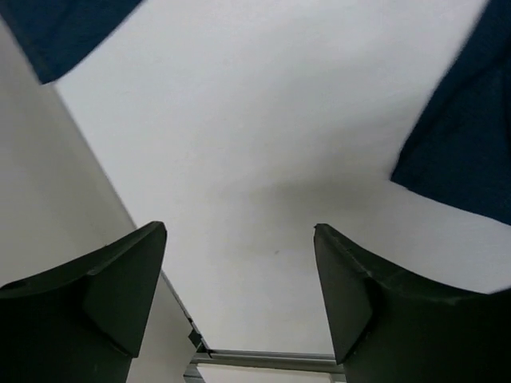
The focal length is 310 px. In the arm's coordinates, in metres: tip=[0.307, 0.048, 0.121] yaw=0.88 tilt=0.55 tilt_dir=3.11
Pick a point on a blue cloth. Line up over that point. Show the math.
Blue cloth: at (455, 157)
Spot straight below the gripper: (295, 156)
Gap right in the picture ≈ 0.106 m
Gap up in the picture ≈ 0.013 m
Picture right, in the arm's axes = (cos(yaw), sin(yaw)) = (cos(0.88), sin(0.88)) = (0.637, 0.771)
Picture up, in the arm's axes = (-sin(yaw), cos(yaw)) = (-0.771, 0.637)
Move = gap right × picture right + gap up × picture up = 0.106 × (0.637, 0.771) + 0.013 × (-0.771, 0.637) = (0.057, 0.090) m
Goal = tip + move = (0.307, 0.048) + (0.057, 0.090) = (0.364, 0.138) m
Distance to move = √(0.057² + 0.090²) = 0.107 m
Lined up before the move (within 0.02 m)? 0.107 ≥ 0.02, so no
